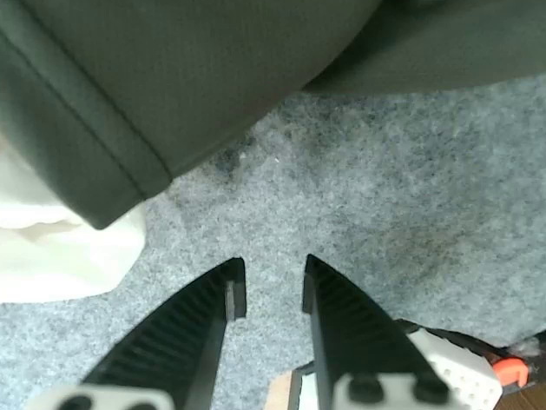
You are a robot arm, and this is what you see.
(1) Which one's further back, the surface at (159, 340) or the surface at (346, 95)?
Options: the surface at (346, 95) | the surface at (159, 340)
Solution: the surface at (346, 95)
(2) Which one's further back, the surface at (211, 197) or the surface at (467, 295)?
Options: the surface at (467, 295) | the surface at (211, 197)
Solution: the surface at (467, 295)
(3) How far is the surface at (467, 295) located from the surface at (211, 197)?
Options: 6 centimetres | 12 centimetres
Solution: 12 centimetres
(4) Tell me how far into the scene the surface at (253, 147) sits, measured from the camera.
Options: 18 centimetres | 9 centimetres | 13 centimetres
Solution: 13 centimetres
